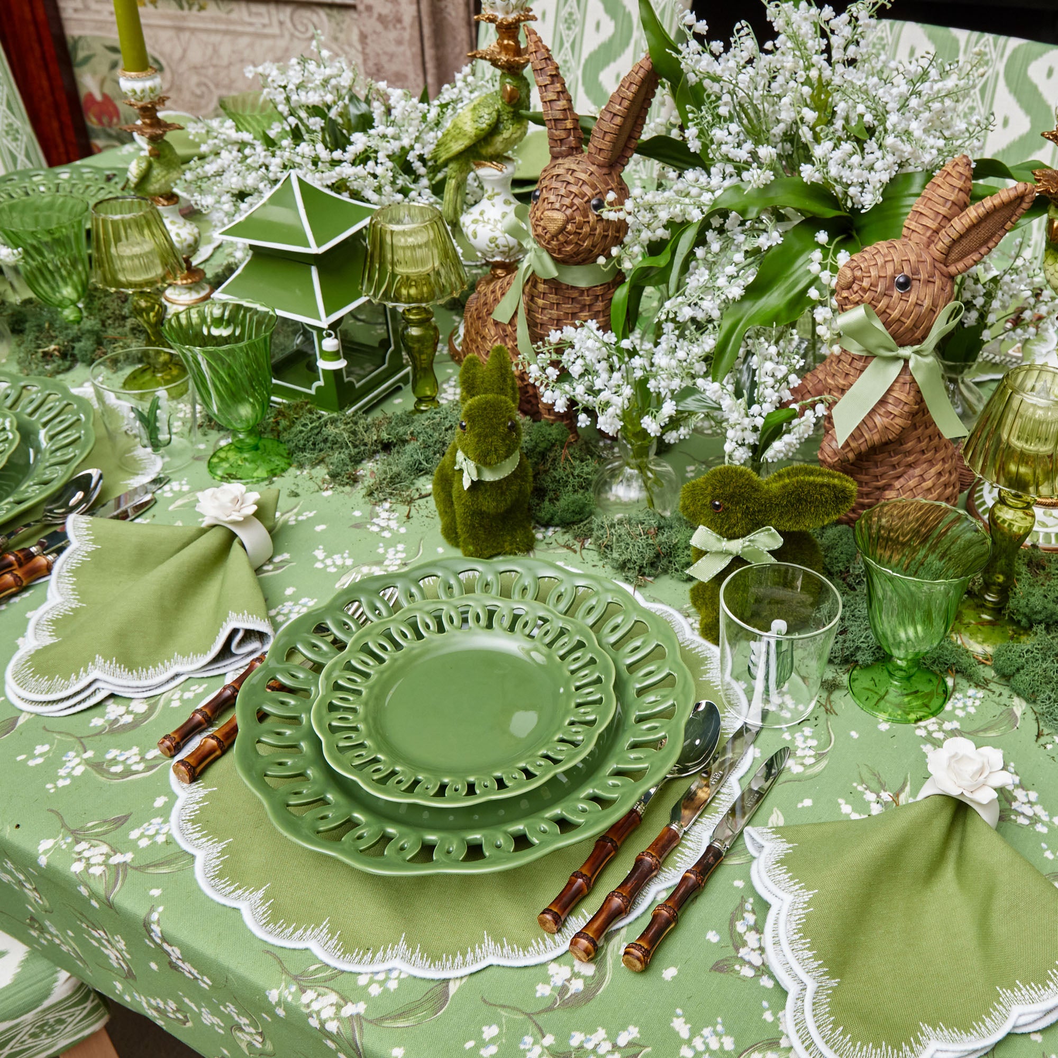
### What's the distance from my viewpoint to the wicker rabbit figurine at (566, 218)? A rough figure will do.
110 centimetres.

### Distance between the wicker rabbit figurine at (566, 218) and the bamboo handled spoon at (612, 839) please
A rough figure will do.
49 centimetres.

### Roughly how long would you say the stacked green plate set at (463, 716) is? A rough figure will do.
30 centimetres.

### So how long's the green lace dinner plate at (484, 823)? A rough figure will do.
29 centimetres.

